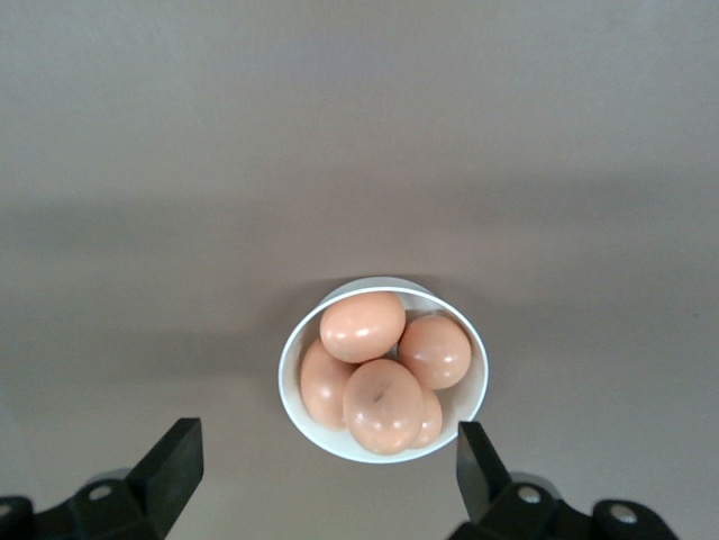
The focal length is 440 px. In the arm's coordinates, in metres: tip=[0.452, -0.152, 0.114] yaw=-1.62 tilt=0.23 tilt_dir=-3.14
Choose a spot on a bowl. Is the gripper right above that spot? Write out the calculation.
Bowl: pixel (461, 402)
Where the gripper would land: (339, 335)
Offset right in the image ≈ 0.072 m
Offset up in the image ≈ -0.051 m
Image right, in the arm's axes = (cos(yaw), sin(yaw)) = (cos(-1.62), sin(-1.62)) = (-0.049, -0.999)
Image up, in the arm's axes = (-sin(yaw), cos(yaw)) = (0.999, -0.049)
Move = offset right · image right + offset up · image up = 0.072 · (-0.049, -0.999) + (-0.051) · (0.999, -0.049) = (-0.054, -0.069) m
Target = tip + move = (0.452, -0.152) + (-0.054, -0.069) = (0.398, -0.221) m
Length of the move = √((-0.054)² + (-0.069)²) = 0.088 m
Lined up (within 0.02 m)? 0.088 ≥ 0.02, so no
